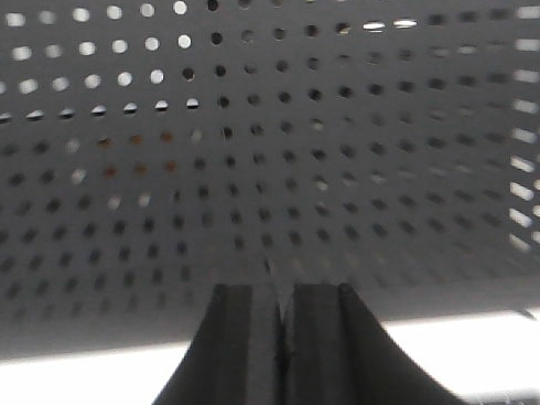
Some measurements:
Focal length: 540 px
(1) Estimate the true distance between the surface at 457,135 and the surface at 447,65. I need it in centimeters.
Solution: 3.8 centimetres
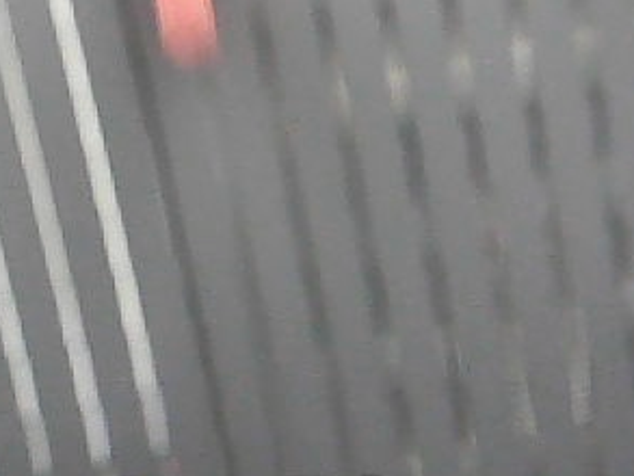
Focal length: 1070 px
(2) Estimate the true distance between the surface at 516,215 and the surface at 27,44. I need it in centimeters.
Solution: 13.0 centimetres
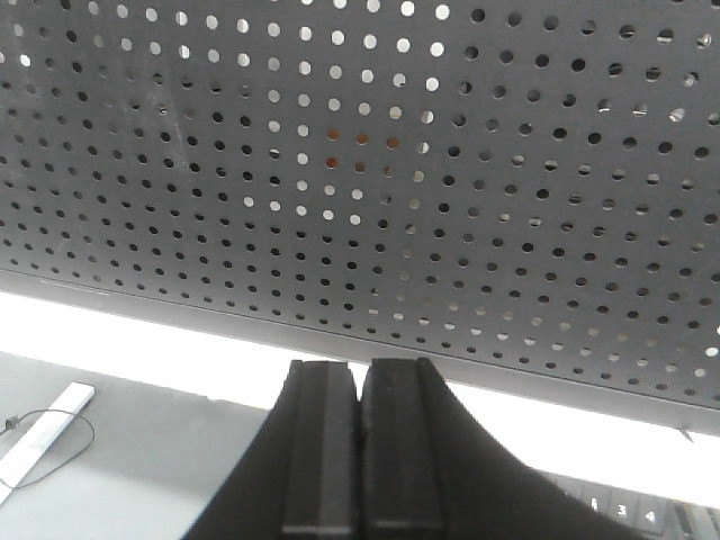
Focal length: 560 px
(3) Estimate the true distance between the surface at 159,378 and the surface at 471,118. I need it in centimeters.
Solution: 26.9 centimetres
